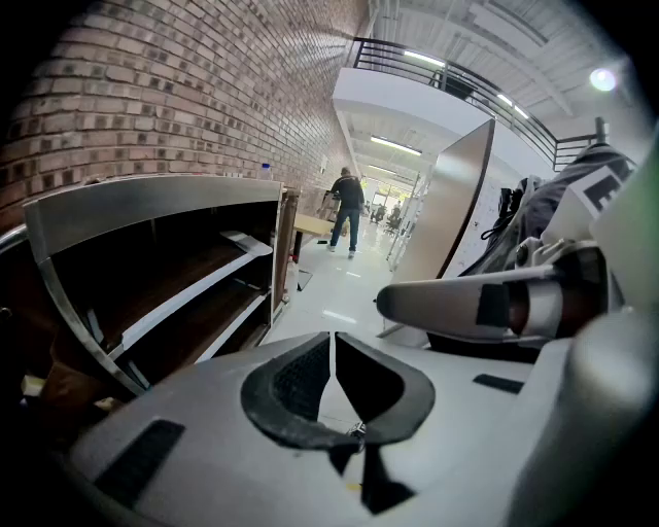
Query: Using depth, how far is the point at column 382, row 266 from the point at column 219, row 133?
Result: 2.98 metres
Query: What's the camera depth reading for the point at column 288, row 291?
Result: 1.35 metres
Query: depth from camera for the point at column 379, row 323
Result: 1.53 metres
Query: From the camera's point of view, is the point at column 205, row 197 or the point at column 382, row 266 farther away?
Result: the point at column 382, row 266
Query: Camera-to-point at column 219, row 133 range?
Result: 0.62 metres
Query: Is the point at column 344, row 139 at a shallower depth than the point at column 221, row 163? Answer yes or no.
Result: no
